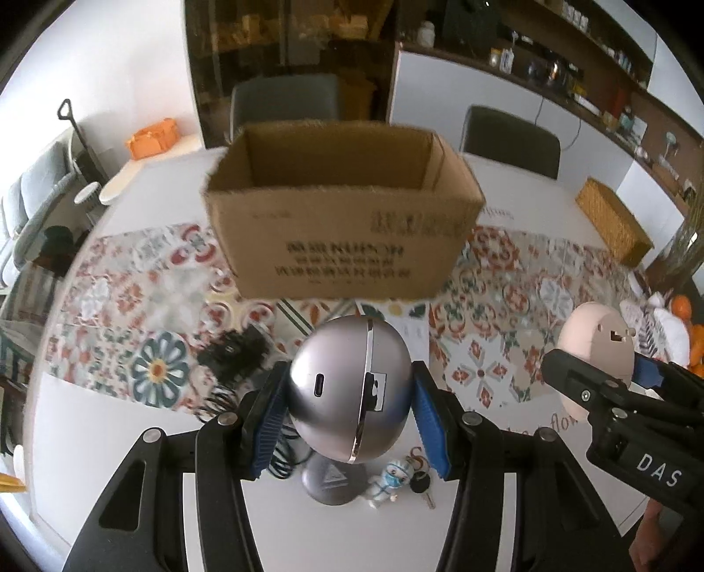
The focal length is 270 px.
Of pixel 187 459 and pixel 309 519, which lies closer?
pixel 187 459

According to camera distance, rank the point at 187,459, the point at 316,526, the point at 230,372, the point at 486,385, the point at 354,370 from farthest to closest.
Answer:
the point at 486,385 > the point at 230,372 > the point at 316,526 > the point at 354,370 > the point at 187,459

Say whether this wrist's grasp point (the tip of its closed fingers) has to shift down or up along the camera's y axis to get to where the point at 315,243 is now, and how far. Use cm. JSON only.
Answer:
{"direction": "up", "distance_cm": 8.2}

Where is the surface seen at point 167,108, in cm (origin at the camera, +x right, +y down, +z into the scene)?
(-106.1, -111.3, 101.1)

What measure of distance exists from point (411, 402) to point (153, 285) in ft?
1.211

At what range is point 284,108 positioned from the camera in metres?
0.716

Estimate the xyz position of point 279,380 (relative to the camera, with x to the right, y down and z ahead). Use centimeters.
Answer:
(-2.8, 3.2, 10.1)

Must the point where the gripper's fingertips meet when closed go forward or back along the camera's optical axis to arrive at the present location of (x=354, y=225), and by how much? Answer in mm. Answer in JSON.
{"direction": "forward", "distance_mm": 77}

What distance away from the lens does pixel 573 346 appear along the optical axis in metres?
0.108

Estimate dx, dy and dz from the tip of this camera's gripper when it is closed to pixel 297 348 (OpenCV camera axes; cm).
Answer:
(-5.4, 1.7, 14.7)

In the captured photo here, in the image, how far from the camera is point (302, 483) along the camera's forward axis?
0.662 feet

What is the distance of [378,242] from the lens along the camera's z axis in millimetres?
225

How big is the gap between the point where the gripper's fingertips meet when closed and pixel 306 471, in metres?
0.128

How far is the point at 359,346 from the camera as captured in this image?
10.2cm

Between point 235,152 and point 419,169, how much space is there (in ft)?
0.728

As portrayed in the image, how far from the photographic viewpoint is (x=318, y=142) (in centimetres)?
27.7

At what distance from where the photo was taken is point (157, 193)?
0.433 m

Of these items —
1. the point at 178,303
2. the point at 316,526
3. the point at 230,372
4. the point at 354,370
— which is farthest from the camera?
the point at 178,303

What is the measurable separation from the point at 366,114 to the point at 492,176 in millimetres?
777

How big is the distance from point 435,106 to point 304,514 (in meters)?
1.204

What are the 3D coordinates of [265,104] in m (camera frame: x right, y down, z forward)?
(-0.278, -0.648, 0.695)

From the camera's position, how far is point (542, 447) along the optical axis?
56mm

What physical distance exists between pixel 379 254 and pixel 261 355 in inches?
6.01

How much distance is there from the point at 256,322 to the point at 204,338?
6.5 centimetres

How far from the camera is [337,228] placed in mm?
210
